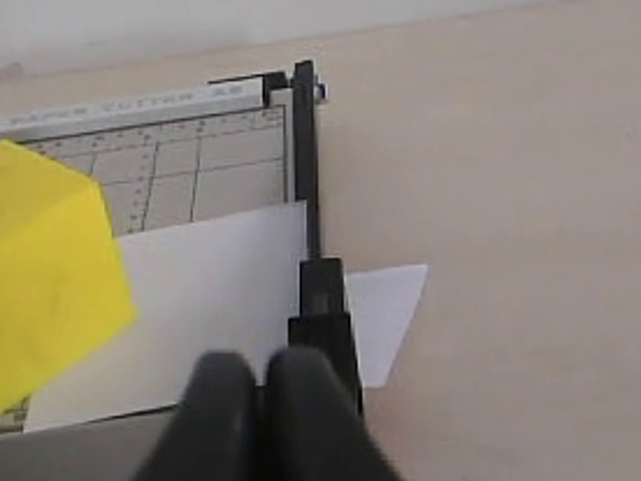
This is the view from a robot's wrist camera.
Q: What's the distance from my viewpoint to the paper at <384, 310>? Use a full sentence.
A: The camera's distance to the paper at <384, 310> comes out to 0.468 meters.
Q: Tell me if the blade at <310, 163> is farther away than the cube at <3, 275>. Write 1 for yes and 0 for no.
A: 1
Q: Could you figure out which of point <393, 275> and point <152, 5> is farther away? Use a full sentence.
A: In this photo, of point <393, 275> and point <152, 5>, the more distant one is point <152, 5>.
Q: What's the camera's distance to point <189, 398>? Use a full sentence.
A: From where the picture was taken, point <189, 398> is about 0.105 meters away.
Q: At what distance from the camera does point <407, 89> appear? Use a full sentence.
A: From the viewpoint of this photo, point <407, 89> is 0.626 meters away.
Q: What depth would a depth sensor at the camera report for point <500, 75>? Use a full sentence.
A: As far as I can tell, point <500, 75> is 0.622 meters from the camera.
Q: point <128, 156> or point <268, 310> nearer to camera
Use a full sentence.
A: Comparing how far point <128, 156> and point <268, 310> are from the camera, the nearer is point <268, 310>.
